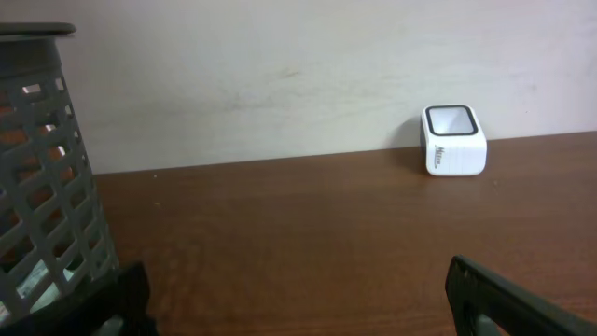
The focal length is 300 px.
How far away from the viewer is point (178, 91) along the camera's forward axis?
1.989ft

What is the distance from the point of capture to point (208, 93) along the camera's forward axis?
605 mm

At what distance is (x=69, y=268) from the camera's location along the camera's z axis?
0.281 m

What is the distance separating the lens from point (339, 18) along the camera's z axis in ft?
1.748

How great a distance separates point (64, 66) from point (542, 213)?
855 mm

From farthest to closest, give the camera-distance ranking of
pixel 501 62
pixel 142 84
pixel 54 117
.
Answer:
1. pixel 142 84
2. pixel 501 62
3. pixel 54 117

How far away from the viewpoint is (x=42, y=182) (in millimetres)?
249

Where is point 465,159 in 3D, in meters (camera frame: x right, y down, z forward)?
(0.266, -0.016, 0.485)

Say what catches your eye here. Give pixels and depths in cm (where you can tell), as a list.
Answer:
- grey mesh basket (42,168)
- scanner (455,140): 48.5 cm

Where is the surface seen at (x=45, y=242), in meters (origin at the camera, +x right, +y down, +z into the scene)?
(-0.207, 0.060, 0.243)

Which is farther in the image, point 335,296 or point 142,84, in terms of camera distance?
point 142,84

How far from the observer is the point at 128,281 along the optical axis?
0.277ft

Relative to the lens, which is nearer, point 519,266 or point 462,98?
point 519,266

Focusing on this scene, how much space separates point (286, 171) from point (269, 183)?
53 millimetres

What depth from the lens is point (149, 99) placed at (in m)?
0.617

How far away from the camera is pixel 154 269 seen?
0.386m

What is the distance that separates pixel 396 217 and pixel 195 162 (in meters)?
0.453

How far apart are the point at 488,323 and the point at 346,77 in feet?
1.785
